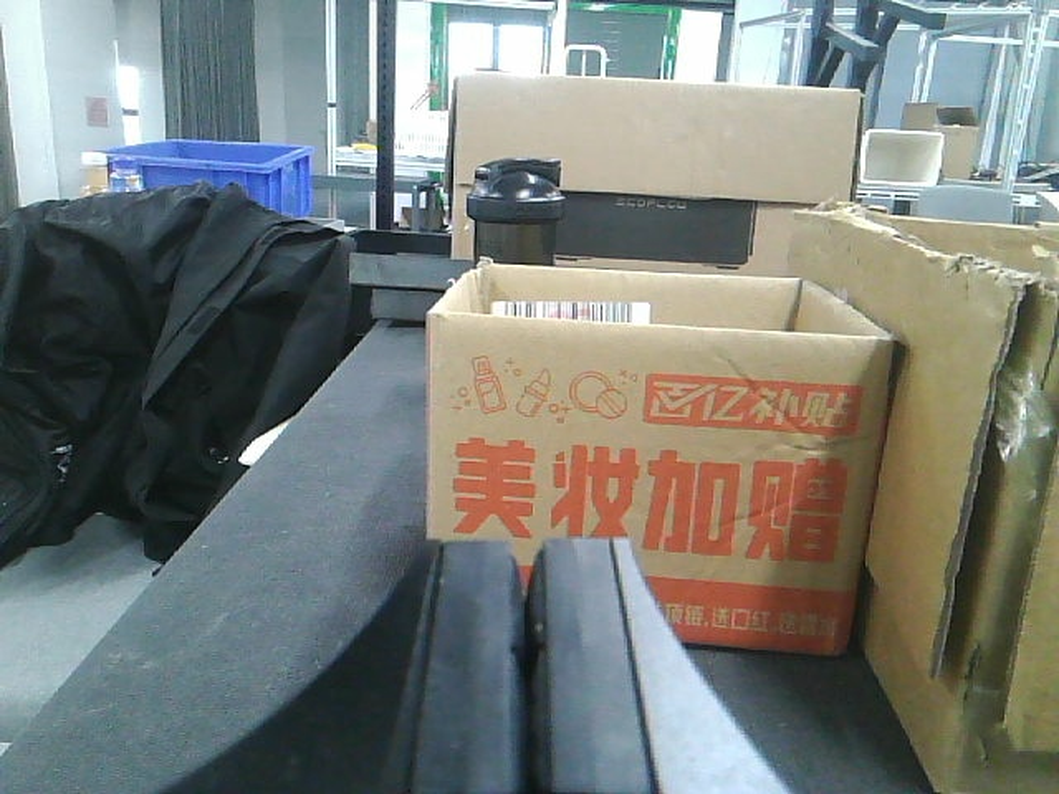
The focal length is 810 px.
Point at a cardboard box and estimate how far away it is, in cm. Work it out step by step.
Pixel: (712, 434)
Endpoints: (429, 432), (874, 472)
Span in the image = sqrt((874 - 429)**2 + (472 - 432)**2) = 447 px
True span ~ 19.9 cm
Depth = focal length * true span / span in the image = 810 * 19.9 / 447 = 36.1 cm
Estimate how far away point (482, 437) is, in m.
0.379
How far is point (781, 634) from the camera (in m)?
0.389
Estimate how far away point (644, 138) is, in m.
0.885
